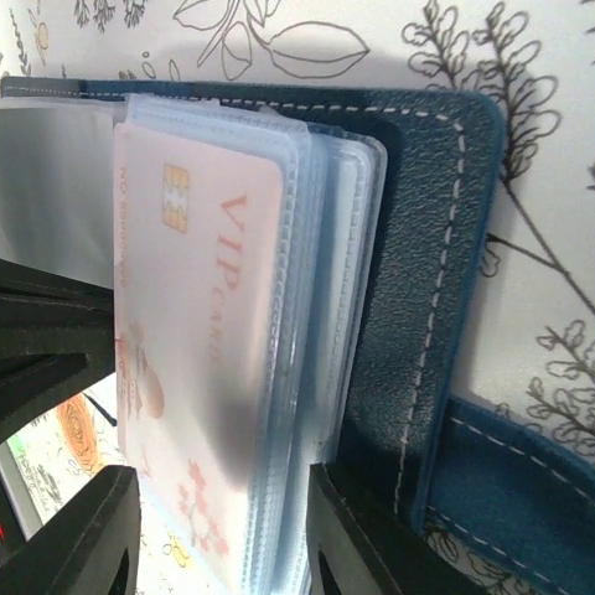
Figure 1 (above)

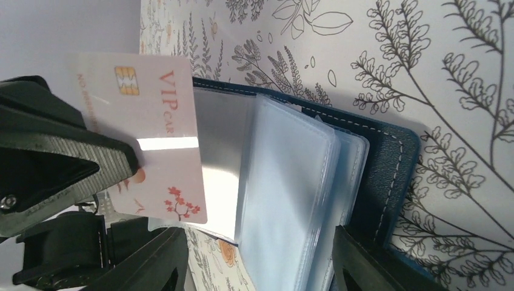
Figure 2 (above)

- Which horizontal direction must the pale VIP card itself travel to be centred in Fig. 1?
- Right.
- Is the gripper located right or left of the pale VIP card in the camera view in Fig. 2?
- Right.
